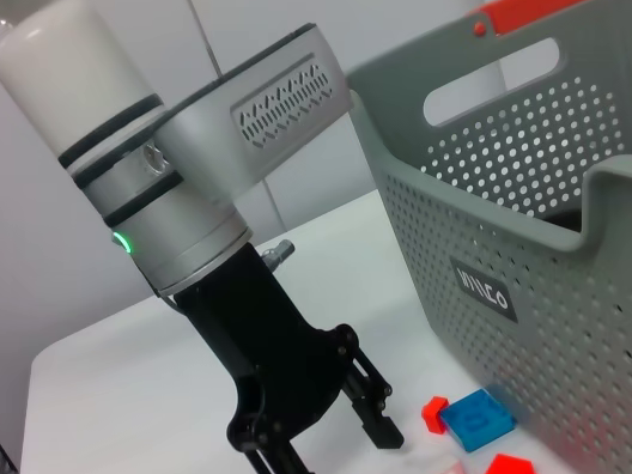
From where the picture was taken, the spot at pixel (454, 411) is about forty-three centimetres away.
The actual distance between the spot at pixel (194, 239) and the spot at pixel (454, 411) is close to nineteen centimetres.
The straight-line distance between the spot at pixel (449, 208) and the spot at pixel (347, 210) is forty-eight centimetres.
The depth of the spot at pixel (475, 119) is fifty-three centimetres.
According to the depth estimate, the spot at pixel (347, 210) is eighty-two centimetres from the camera.
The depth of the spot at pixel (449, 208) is thirty-four centimetres.
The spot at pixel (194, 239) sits thirty-five centimetres from the camera.
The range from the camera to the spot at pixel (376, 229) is seventy-four centimetres.
